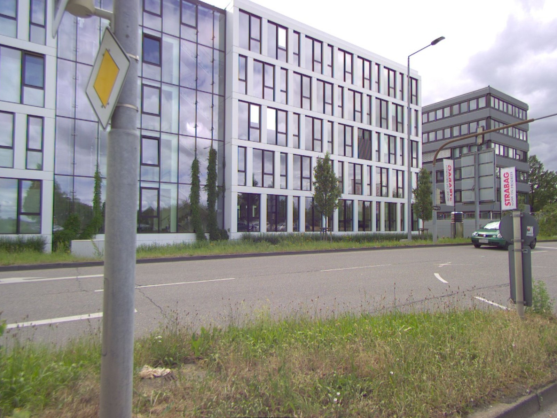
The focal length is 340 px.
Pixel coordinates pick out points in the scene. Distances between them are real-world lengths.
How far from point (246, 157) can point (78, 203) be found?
40.3ft

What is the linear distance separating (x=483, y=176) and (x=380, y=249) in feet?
40.3

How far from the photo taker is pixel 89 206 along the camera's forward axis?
74.6ft

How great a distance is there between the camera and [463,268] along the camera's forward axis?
10.5 meters

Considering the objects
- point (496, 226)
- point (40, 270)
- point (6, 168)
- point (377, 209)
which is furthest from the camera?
point (377, 209)

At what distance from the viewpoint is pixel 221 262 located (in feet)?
35.1

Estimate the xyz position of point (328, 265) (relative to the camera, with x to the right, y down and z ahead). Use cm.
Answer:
(150, 164, 1033)

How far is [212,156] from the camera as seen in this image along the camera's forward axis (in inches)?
1041

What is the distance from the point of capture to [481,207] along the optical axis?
51.9 meters

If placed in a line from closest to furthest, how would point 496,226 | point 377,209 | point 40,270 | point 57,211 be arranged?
point 496,226 < point 40,270 < point 57,211 < point 377,209

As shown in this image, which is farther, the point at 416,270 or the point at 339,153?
the point at 339,153

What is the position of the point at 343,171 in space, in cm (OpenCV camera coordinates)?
(624, -351, 3339)

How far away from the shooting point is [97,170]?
21967mm

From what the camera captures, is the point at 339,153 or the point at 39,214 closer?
the point at 39,214

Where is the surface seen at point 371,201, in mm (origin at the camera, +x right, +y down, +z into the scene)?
(9528, -764, 35597)

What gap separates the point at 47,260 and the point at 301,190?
22.8m

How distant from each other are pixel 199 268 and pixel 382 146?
104 ft

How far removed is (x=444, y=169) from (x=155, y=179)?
2501 cm

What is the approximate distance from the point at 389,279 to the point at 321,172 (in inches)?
666

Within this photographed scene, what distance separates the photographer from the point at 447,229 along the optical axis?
47.6 metres

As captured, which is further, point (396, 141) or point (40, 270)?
point (396, 141)

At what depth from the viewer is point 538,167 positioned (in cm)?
7894

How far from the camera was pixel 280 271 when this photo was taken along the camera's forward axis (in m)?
9.20
